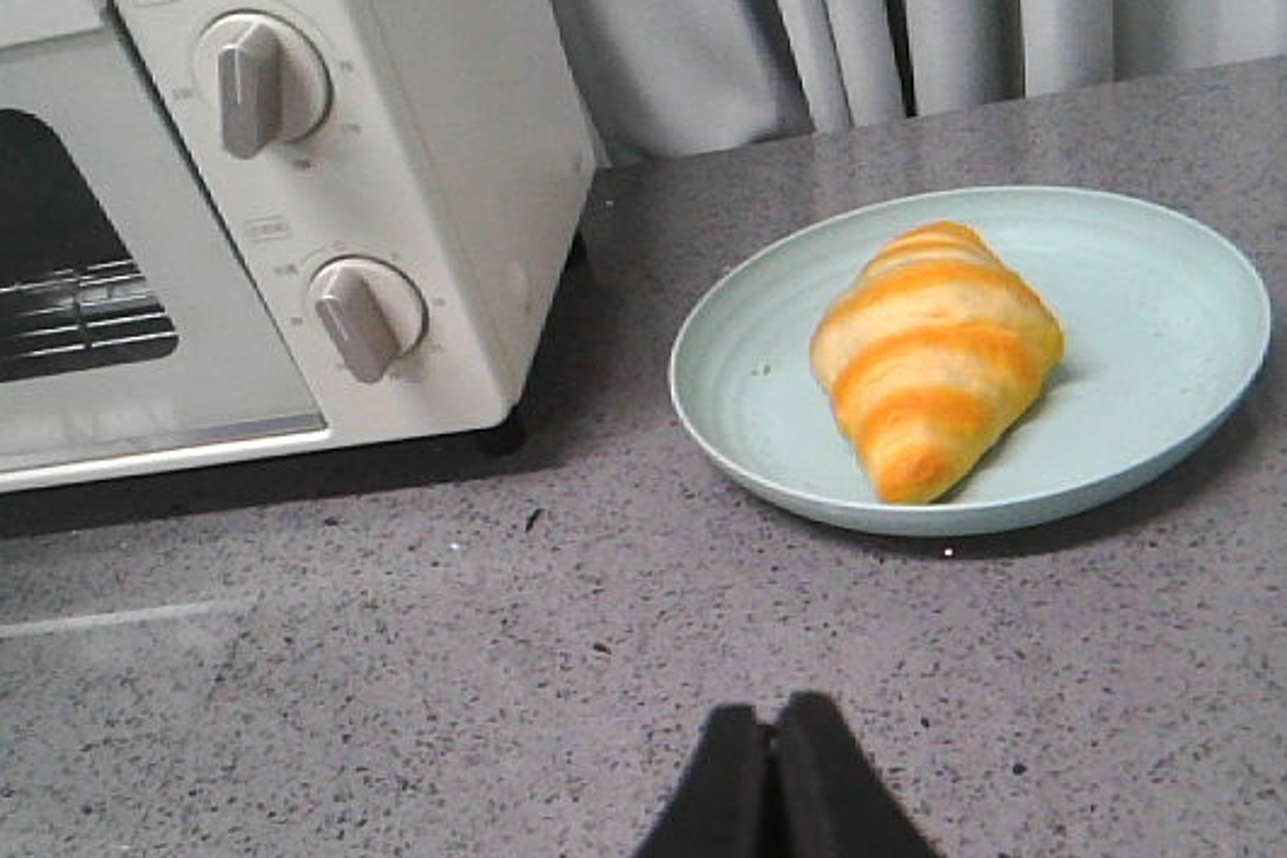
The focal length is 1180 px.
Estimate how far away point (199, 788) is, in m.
0.332
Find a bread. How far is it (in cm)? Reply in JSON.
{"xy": [929, 357], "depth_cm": 36.7}
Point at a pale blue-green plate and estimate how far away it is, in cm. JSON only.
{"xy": [1162, 309], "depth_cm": 42.3}
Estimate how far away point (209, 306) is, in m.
0.389
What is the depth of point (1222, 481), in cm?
35.6
